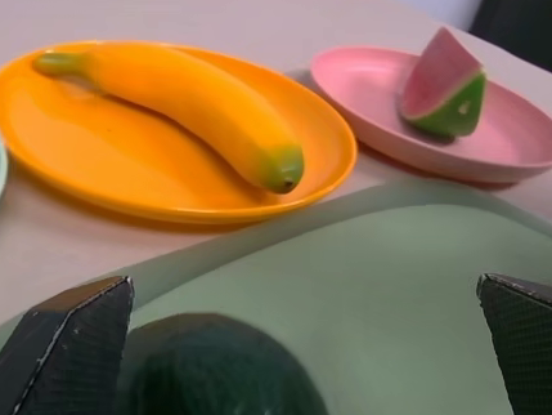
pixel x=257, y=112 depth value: 265mm
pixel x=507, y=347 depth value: 94mm
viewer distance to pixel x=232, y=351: 112mm
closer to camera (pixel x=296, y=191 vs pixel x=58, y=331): pixel x=58, y=331
